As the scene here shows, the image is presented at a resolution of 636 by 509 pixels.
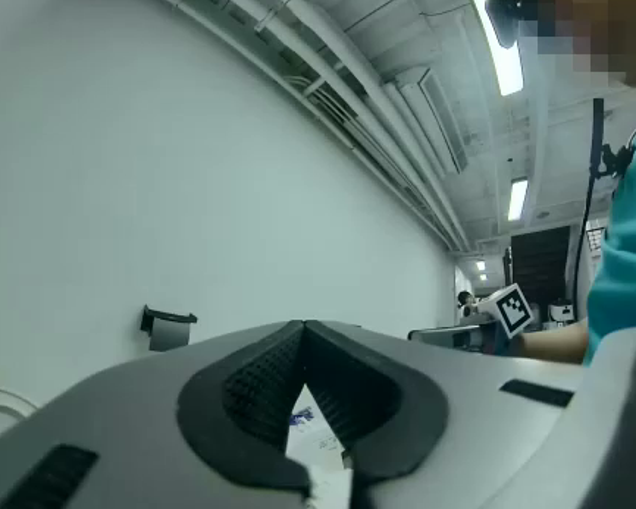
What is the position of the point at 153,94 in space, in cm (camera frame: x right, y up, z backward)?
(-71.0, 66.7, -65.0)

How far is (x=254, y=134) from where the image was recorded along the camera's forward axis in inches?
42.05

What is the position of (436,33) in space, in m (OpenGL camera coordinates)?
(0.867, 1.465, -0.970)

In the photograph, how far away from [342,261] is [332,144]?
934mm

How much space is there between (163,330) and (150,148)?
689 mm

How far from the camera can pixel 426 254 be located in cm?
328.6

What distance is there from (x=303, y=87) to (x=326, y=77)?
0.229 m

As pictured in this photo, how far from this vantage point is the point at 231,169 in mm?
960

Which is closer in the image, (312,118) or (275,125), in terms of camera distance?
(275,125)

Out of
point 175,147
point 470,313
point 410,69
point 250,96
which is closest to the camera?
point 470,313

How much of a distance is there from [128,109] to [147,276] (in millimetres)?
677

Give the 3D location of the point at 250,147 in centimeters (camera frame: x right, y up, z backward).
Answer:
(-35.7, 56.3, -104.7)

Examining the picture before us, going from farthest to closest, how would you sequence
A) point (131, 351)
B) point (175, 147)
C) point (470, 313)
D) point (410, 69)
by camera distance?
point (410, 69), point (175, 147), point (131, 351), point (470, 313)

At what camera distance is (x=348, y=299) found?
1611mm

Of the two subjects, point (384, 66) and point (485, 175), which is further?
point (485, 175)

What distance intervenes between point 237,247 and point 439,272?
3.893 m

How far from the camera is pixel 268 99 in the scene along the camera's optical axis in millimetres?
1150

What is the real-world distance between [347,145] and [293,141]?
57.2 cm

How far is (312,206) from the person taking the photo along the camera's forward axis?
138.4cm

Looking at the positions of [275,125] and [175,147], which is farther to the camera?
[275,125]

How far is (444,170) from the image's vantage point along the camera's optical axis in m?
2.104

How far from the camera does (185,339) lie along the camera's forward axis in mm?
683

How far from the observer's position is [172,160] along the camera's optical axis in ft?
2.442
